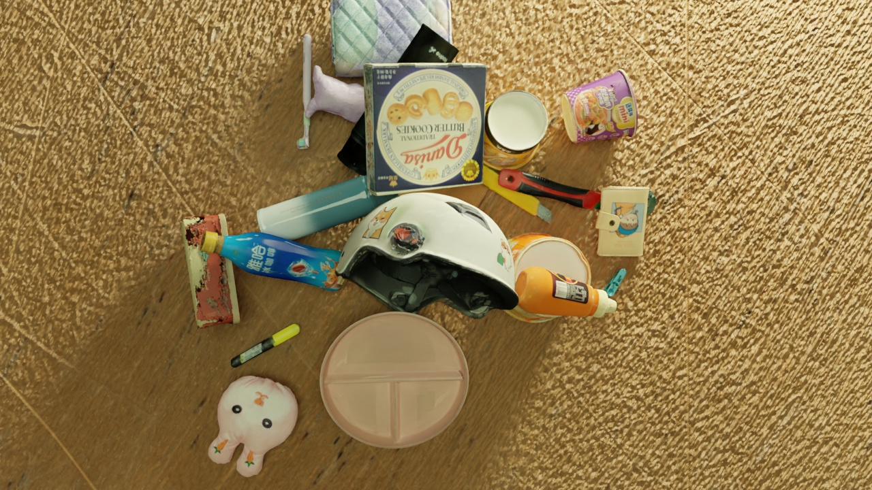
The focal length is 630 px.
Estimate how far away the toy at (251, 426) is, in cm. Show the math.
Opposite edges: (284, 385), (241, 475)
True size ≈ 15.5 cm
Size in the image = √((284 − 241)² + (475 − 385)²) = 100 px
Depth = focal length × true size / size in the image = 630 × 15.5 / 100 = 97.7 cm
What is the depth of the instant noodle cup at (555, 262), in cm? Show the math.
Opposite edges: (539, 233), (539, 323)
True size ≈ 14.2 cm
Size in the image = 323 − 233 = 90 px
Depth = focal length × true size / size in the image = 630 × 14.2 / 90 = 99.4 cm
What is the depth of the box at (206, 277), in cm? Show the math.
Opposite edges: (202, 216), (218, 324)
True size ≈ 16.6 cm
Size in the image = √((218 − 202)² + (324 − 216)²) = 109 px
Depth = focal length × true size / size in the image = 630 × 16.6 / 109 = 95.9 cm
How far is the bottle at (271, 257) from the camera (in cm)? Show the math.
Opposite edges: (200, 248), (343, 279)
True size ≈ 22.0 cm
Size in the image = √((343 − 200)² + (279 − 248)²) = 146 px
Depth = focal length × true size / size in the image = 630 × 22.0 / 146 = 94.9 cm
